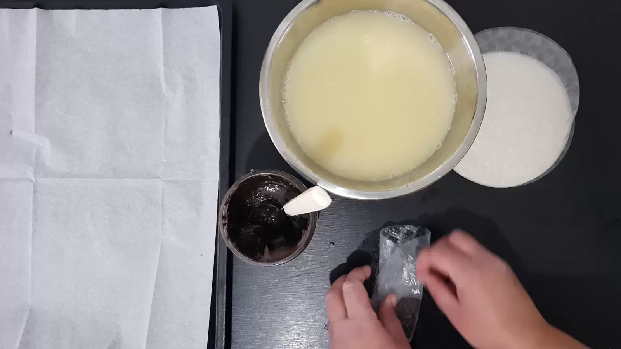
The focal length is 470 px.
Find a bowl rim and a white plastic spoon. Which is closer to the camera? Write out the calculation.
Bowl rim: pixel (225, 230), depth: about 52.4 cm
White plastic spoon: pixel (308, 202), depth: about 45.5 cm
Comparison: 45.5 < 52.4
Closer to the camera: white plastic spoon
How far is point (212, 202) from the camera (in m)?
0.582
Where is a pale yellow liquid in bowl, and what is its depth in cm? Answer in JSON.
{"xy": [369, 95], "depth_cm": 49.3}
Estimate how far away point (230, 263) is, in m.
0.571
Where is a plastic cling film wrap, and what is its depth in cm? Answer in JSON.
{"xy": [401, 271], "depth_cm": 56.8}
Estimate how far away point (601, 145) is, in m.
0.577
